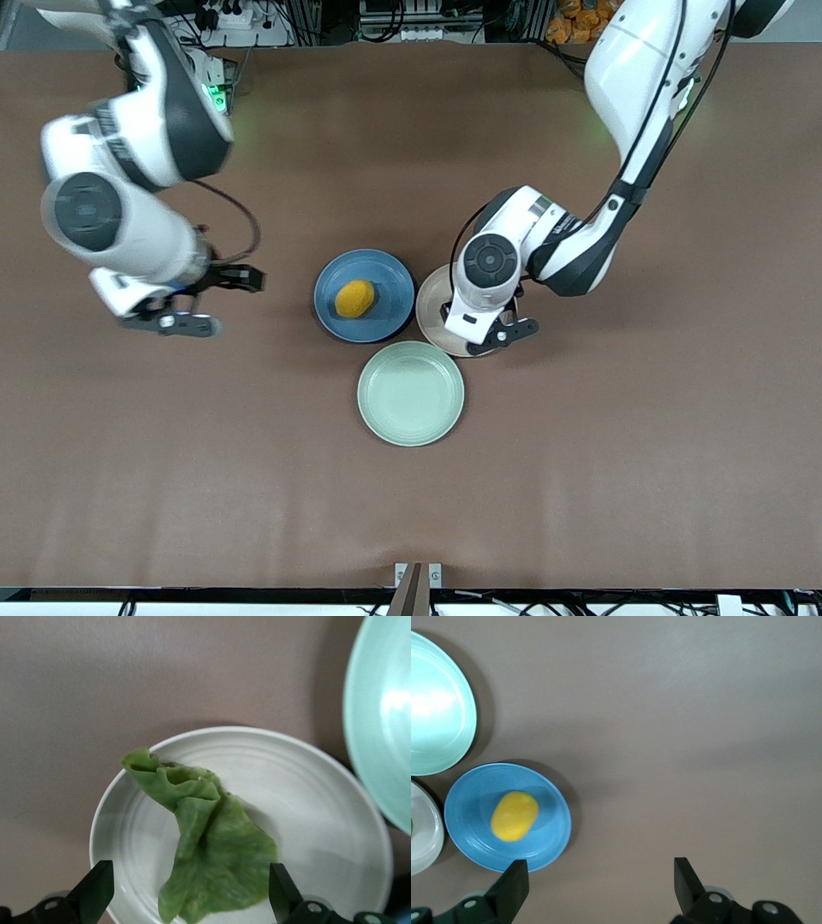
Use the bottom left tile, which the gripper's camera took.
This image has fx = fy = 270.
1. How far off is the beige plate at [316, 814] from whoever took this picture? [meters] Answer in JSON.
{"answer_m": 0.169}
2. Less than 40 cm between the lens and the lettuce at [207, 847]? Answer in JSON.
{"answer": true}
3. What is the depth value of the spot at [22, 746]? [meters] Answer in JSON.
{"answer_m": 0.200}
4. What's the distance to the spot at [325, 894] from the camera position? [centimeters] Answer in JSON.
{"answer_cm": 17.8}
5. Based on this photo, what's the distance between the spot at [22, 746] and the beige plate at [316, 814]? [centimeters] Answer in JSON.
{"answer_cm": 21.7}
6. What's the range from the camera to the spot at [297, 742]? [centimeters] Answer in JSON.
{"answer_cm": 14.5}
